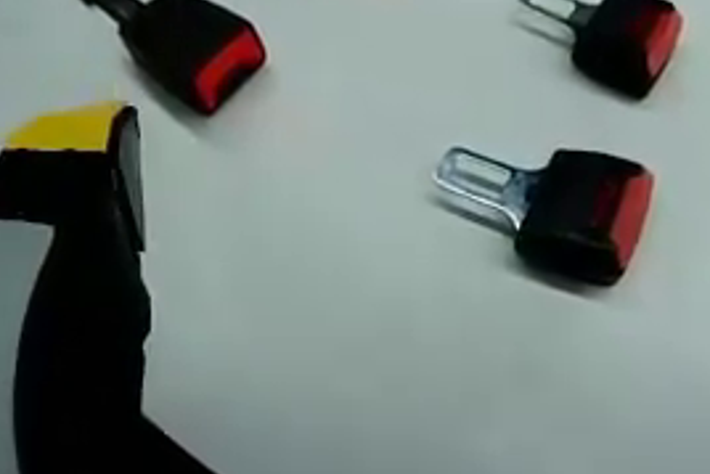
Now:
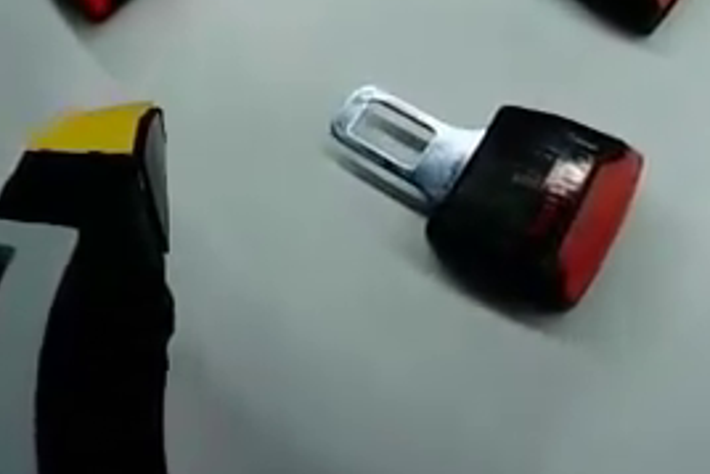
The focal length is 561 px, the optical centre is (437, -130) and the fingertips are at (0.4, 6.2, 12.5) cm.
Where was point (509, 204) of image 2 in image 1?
[573, 210]
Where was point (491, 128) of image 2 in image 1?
[550, 165]
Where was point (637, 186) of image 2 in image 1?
[652, 194]
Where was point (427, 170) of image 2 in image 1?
[508, 200]
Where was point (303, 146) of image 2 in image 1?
[406, 196]
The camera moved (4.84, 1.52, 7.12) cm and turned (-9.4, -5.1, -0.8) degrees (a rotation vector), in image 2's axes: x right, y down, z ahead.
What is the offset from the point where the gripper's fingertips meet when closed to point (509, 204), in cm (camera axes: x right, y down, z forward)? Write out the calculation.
Match in image 1: (573, 210)
Lens distortion: too large to triangulate
Estimated depth ≈ 12.1 cm
Right of the camera ≈ 1.8 cm
Down from the camera ≈ 8.3 cm
From the fingertips = (right, down, depth) - fingertips = (1.8, 8.3, 12.1) - (0.4, 6.2, 12.5) = (1.4, 2.1, -0.4) cm
Would the fingertips close on that exact spot? no
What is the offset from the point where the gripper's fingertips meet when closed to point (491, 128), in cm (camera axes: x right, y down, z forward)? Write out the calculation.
Match in image 1: (550, 165)
Lens distortion: too large to triangulate
Estimated depth ≈ 13.9 cm
Right of the camera ≈ 1.5 cm
Down from the camera ≈ 6.9 cm
From the fingertips = (right, down, depth) - fingertips = (1.5, 6.9, 13.9) - (0.4, 6.2, 12.5) = (1.1, 0.7, 1.4) cm
Would the fingertips close on that exact spot? maybe
